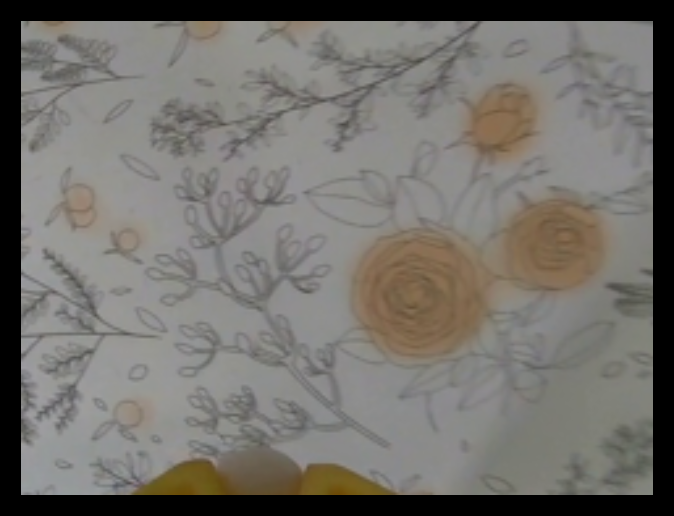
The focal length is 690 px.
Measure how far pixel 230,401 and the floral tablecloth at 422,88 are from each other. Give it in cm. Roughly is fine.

11

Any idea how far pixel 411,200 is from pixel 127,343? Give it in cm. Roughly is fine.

10

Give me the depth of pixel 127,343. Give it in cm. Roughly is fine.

21

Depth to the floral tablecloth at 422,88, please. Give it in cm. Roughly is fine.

20

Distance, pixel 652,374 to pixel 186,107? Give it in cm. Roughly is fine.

16

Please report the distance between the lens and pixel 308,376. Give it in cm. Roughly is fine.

21

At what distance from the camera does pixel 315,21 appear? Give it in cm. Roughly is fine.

20

